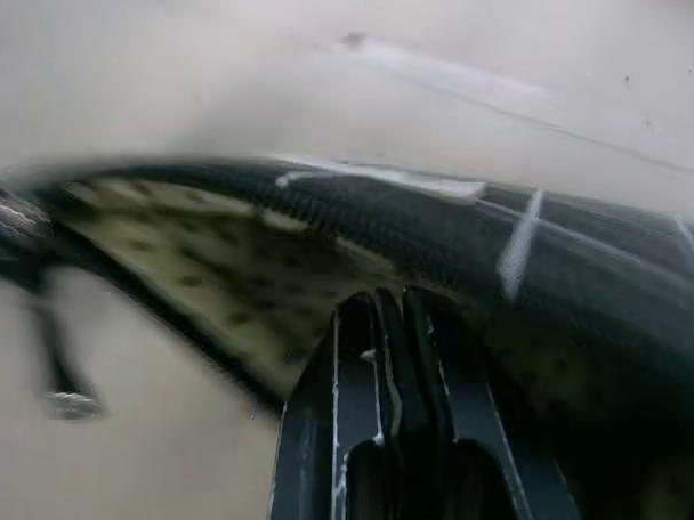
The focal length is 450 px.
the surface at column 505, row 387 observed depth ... 6 cm.
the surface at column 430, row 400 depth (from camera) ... 6 cm.
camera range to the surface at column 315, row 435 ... 6 cm.
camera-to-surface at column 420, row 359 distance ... 7 cm.
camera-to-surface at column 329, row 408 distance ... 6 cm.
